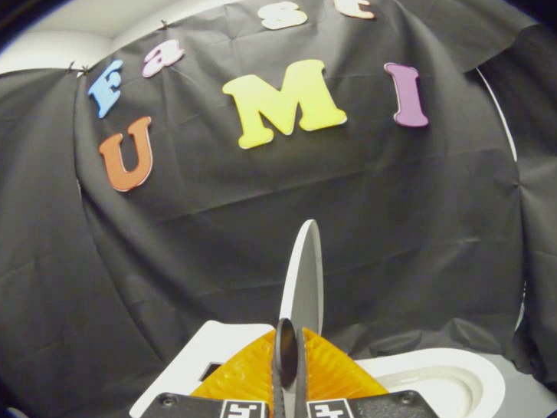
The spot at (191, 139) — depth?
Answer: 36.1 inches
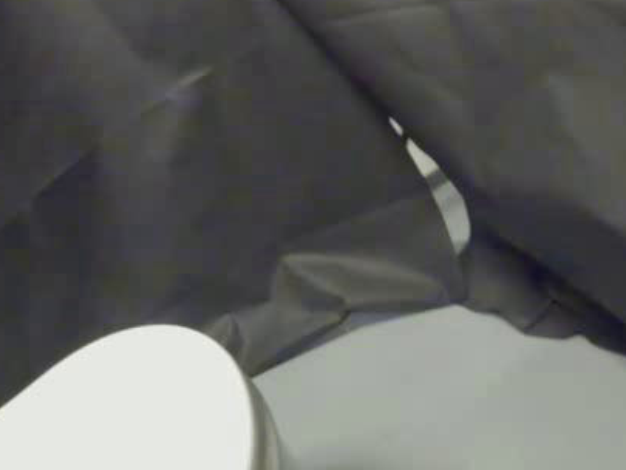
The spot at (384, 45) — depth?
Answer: 25.1 inches
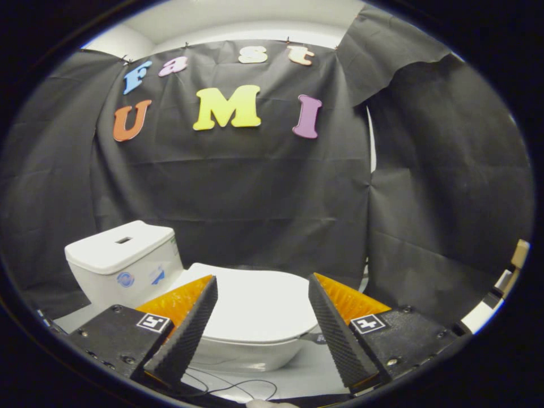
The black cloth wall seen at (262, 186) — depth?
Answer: 41.3 inches
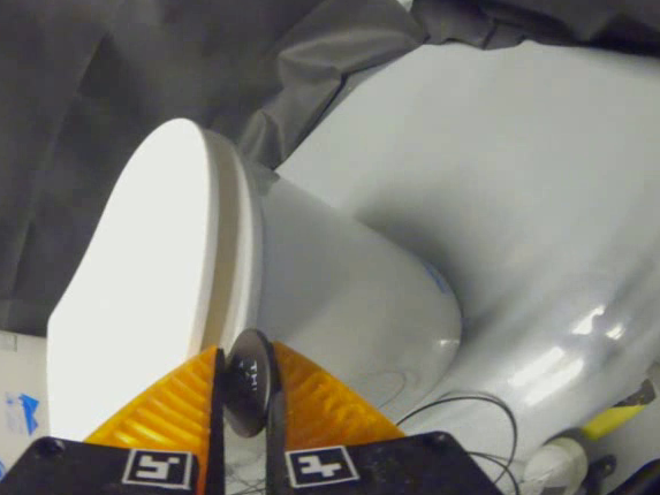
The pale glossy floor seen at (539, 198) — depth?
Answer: 17.3 inches
